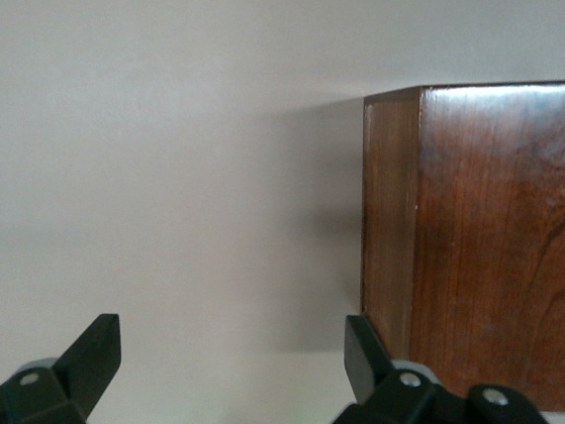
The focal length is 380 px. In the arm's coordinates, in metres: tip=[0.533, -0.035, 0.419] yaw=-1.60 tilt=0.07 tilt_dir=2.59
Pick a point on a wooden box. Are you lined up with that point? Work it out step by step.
Wooden box: pixel (465, 290)
Spot straight below the gripper: (259, 189)
Gap right in the picture ≈ 0.211 m
Gap up in the picture ≈ -0.074 m
Picture right, in the arm's axes = (cos(yaw), sin(yaw)) = (cos(-1.60), sin(-1.60)) = (-0.029, -1.000)
Picture up, in the arm's axes = (-sin(yaw), cos(yaw)) = (1.000, -0.029)
Move = gap right × picture right + gap up × picture up = 0.211 × (-0.029, -1.000) + (-0.074) × (1.000, -0.029) = (-0.080, -0.209) m
Target = tip + move = (0.533, -0.035) + (-0.080, -0.209) = (0.453, -0.244) m
Length of the move = √((-0.080)² + (-0.209)²) = 0.224 m
Lined up (within 0.02 m)? 0.224 ≥ 0.02, so no
